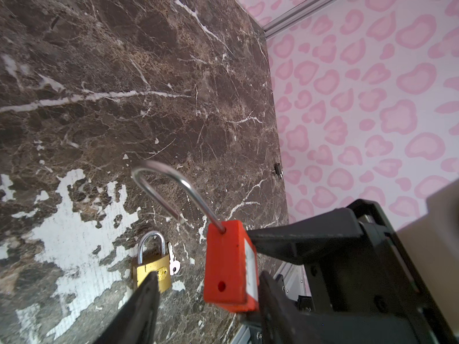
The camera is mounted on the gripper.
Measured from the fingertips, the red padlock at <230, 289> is 1.3cm away.
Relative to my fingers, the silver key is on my left.
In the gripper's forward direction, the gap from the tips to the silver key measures 13.0cm.
